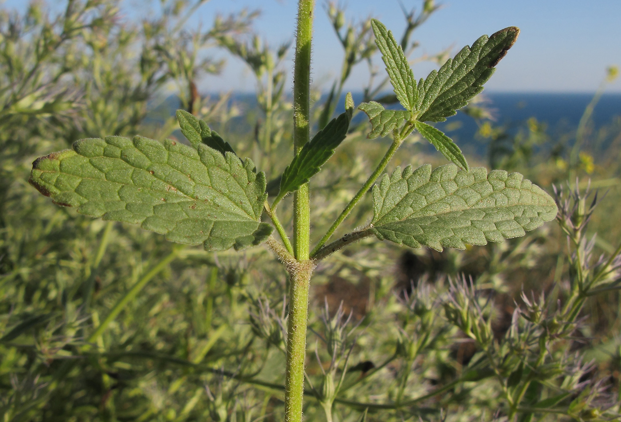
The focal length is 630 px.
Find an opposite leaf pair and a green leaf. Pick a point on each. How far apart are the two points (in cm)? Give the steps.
Opposite leaf pair: at (238, 188), depth ~ 11.2 cm
Green leaf: at (159, 189), depth ~ 10.7 cm
Difference across the image ~ 1.3 cm
Depth difference = 11.2 - 10.7 = 0.5 cm
Straight-line distance = sqrt(difference across the image**2 + depth difference**2) = sqrt(1.3**2 + 0.5**2) = 1.4 cm
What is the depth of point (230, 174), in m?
0.112
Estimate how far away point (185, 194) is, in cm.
10.8
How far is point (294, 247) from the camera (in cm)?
12.0
